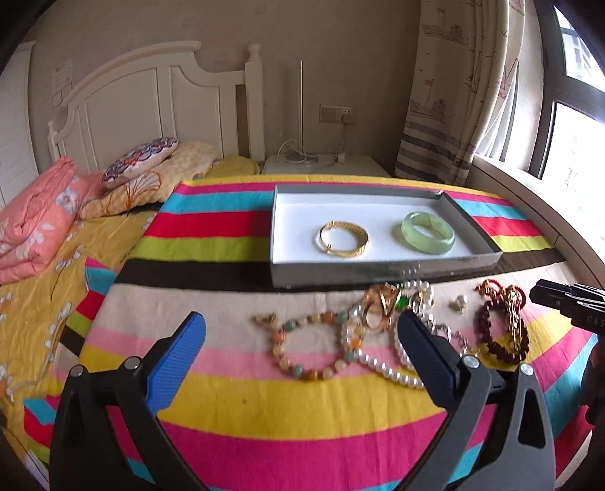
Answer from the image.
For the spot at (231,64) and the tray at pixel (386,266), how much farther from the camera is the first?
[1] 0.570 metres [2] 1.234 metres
1
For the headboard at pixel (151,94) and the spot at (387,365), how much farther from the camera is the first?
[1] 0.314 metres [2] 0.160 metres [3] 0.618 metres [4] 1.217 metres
3
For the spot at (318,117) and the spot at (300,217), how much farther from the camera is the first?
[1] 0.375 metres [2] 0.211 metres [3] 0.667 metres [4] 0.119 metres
3
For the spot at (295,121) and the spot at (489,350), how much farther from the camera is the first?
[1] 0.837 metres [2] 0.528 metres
1
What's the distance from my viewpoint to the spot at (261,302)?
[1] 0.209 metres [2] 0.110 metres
1
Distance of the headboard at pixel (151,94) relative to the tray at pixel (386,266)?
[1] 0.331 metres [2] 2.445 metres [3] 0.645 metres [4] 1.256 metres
4
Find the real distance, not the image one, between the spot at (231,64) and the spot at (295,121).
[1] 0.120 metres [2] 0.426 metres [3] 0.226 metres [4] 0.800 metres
2
